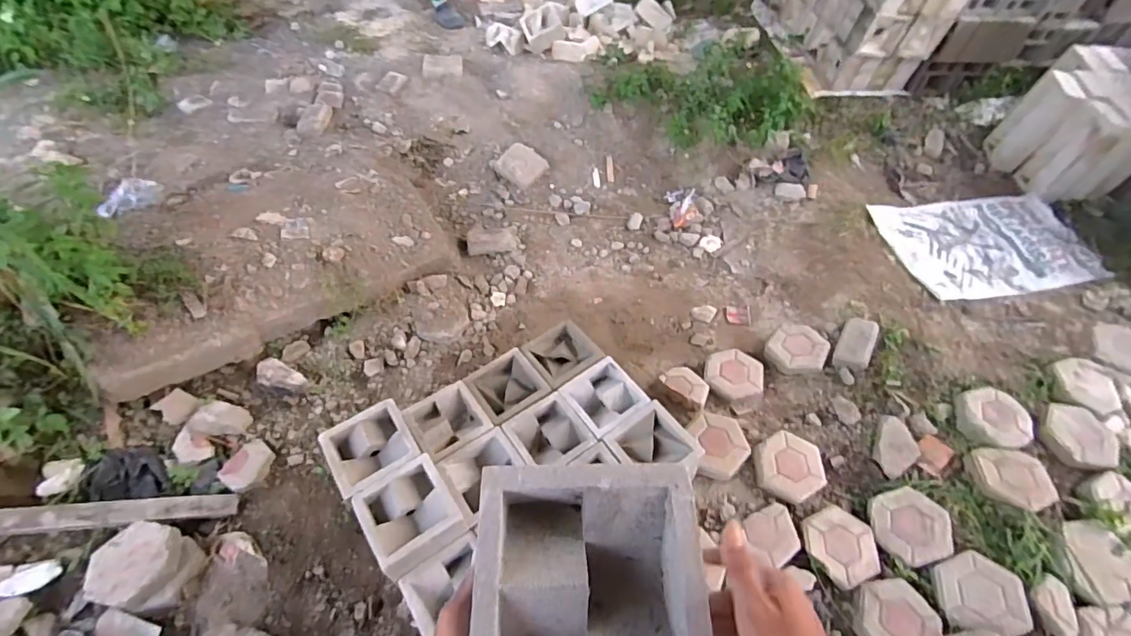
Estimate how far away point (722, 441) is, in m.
1.61
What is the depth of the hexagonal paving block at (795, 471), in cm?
159.4
